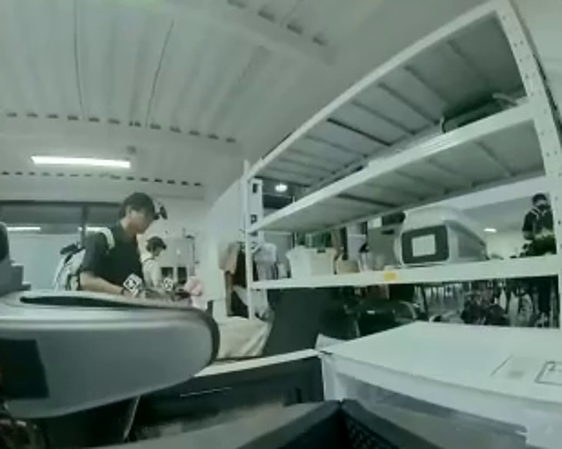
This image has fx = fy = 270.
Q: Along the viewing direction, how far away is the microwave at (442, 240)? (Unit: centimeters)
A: 89.7
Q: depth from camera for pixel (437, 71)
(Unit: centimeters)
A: 98.9
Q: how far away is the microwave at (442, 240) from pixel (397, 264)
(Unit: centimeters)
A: 33.5
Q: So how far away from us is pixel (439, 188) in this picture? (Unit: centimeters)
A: 123.1
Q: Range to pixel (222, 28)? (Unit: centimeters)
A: 177.8
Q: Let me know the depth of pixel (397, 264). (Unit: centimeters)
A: 120.0
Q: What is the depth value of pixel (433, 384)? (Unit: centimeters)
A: 21.9
